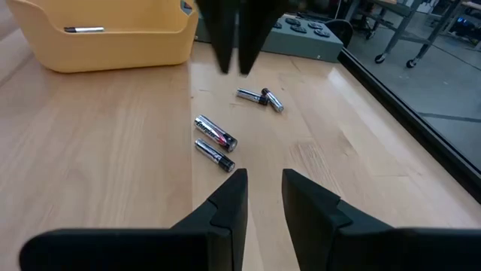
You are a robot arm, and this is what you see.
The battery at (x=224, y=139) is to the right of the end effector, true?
No.
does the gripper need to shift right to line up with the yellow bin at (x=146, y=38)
No.
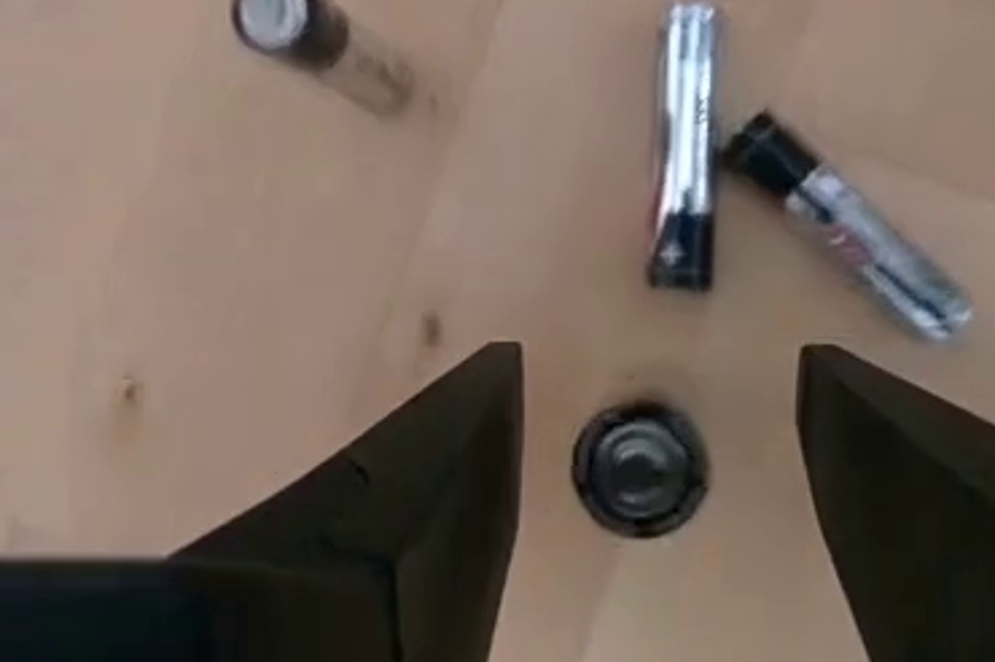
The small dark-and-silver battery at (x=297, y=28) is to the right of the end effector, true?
No.
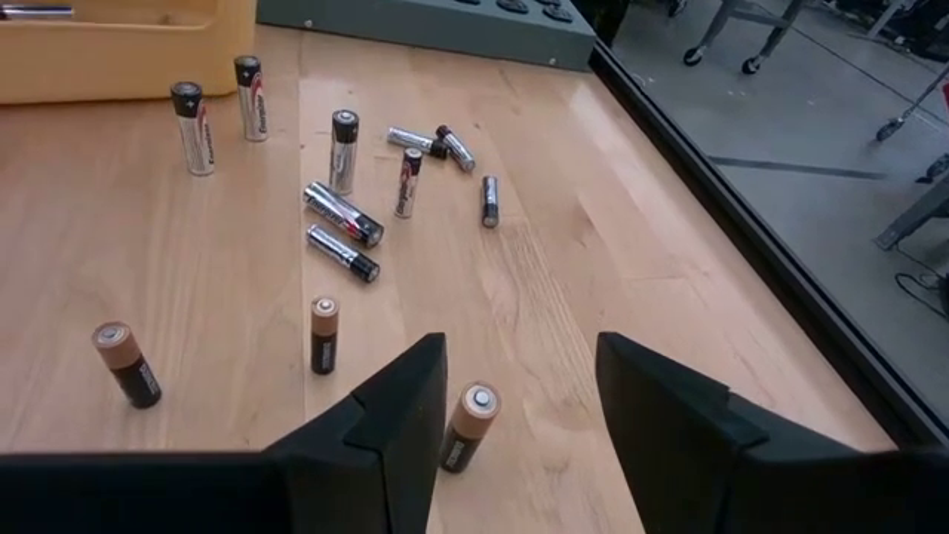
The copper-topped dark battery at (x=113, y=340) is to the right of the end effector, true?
No.
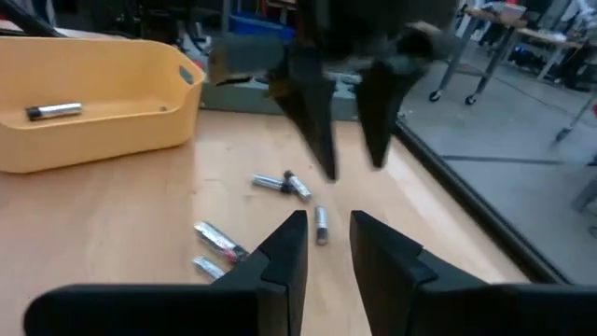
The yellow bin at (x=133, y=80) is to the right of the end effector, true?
No.
